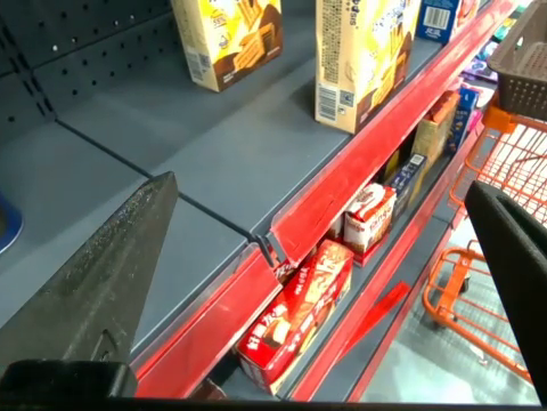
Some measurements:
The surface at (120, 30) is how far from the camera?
443 mm.
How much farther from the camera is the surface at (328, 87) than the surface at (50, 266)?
64 mm.
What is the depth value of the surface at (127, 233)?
100 mm.
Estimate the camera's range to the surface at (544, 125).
589 mm.
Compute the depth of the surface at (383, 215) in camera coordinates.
718 mm.
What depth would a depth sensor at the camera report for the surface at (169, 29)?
491 mm.
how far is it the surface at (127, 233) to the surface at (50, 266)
223 mm.
